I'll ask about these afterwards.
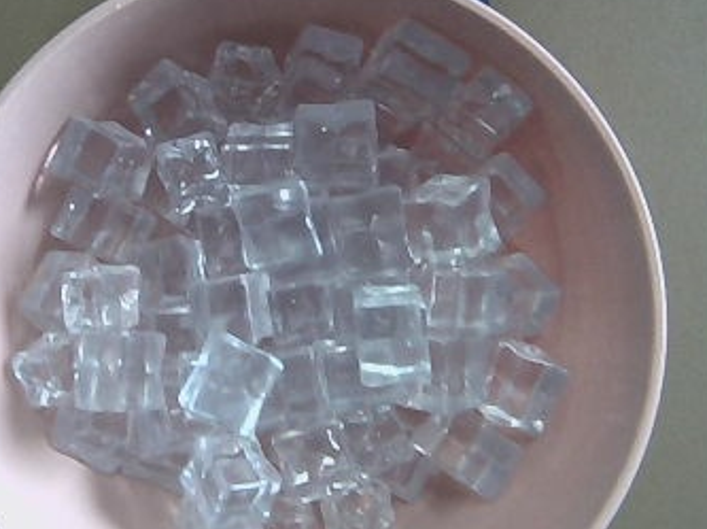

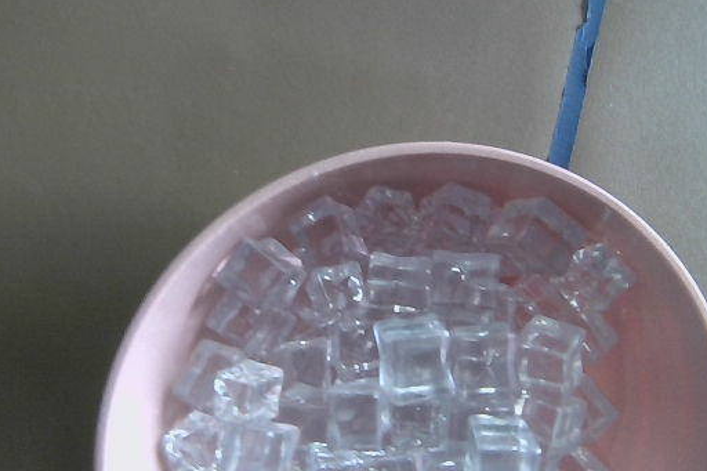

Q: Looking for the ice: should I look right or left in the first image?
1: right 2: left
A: 2
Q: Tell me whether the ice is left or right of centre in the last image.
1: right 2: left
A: 2
